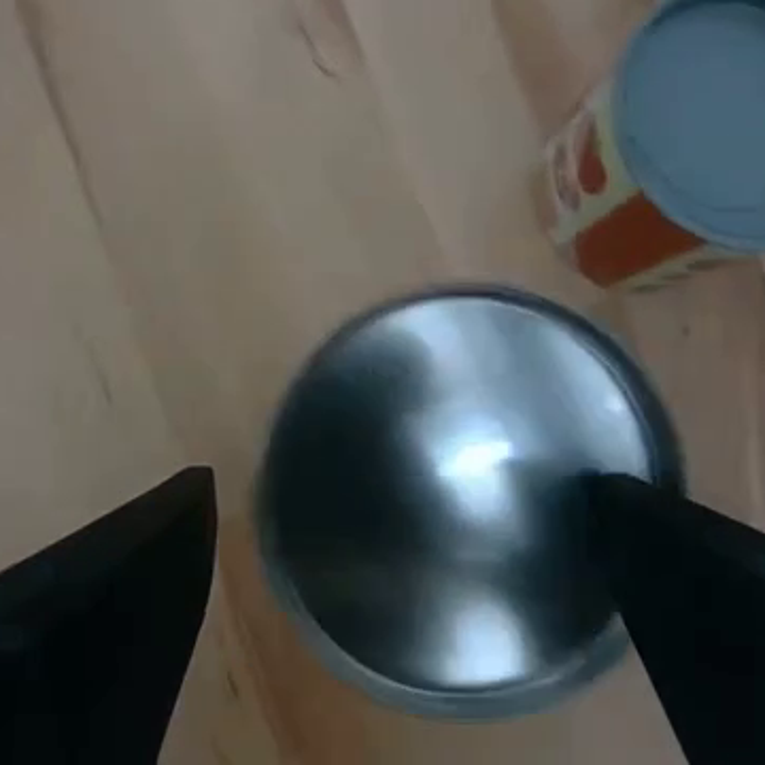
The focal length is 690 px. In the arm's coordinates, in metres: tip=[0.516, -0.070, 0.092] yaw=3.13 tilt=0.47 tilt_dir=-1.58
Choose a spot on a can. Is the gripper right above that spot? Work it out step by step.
Can: at (717, 156)
Going straight down, the gripper lands at: (419, 506)
Offset right in the picture ≈ 0.074 m
Offset up in the picture ≈ 0.079 m
Picture right, in the arm's axes = (cos(yaw), sin(yaw)) = (cos(3.13), sin(3.13)) = (-1.000, 0.012)
Picture up, in the arm's axes = (-sin(yaw), cos(yaw)) = (-0.012, -1.000)
Move = offset right × picture right + offset up × picture up = 0.074 × (-1.000, 0.012) + 0.079 × (-0.012, -1.000) = (-0.075, -0.078) m
Target = tip + move = (0.516, -0.070) + (-0.075, -0.078) = (0.441, -0.148) m
Length of the move = √((-0.075)² + (-0.078)²) = 0.108 m
Lined up (within 0.02 m)? 0.108 ≥ 0.02, so no
